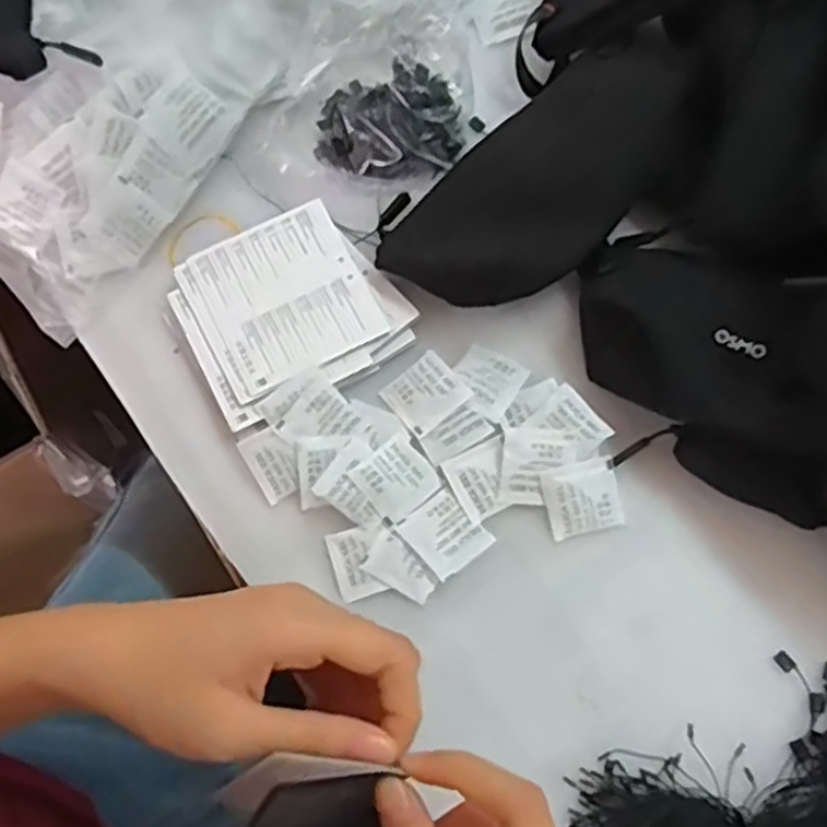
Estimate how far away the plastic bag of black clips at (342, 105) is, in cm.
49.4
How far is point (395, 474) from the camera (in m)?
0.445
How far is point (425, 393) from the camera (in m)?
0.462
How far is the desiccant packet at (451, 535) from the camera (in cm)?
44.3
